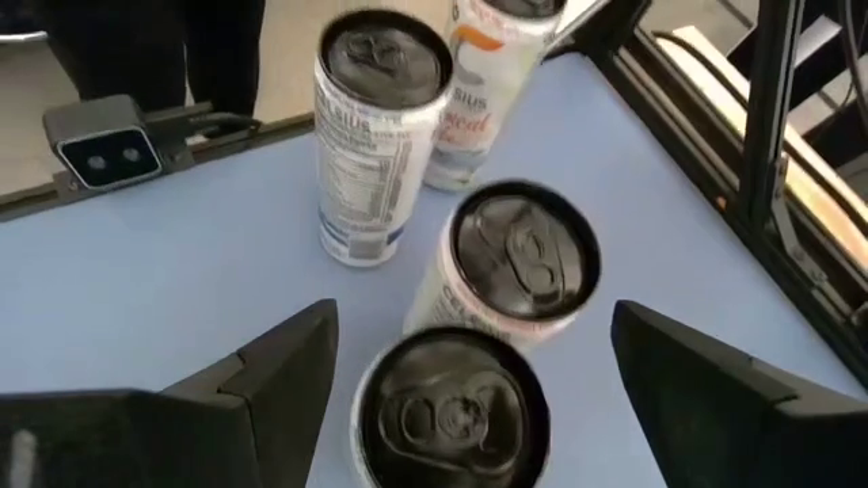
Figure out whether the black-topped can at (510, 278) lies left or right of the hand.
Right.
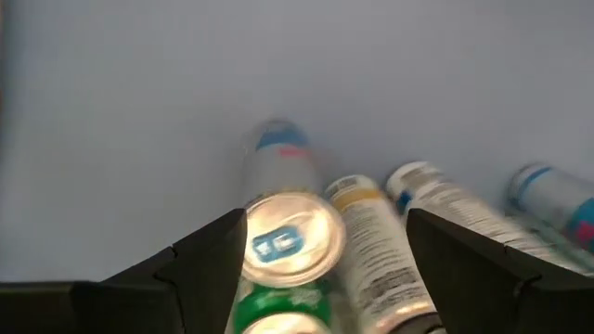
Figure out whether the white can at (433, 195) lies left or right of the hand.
Right.
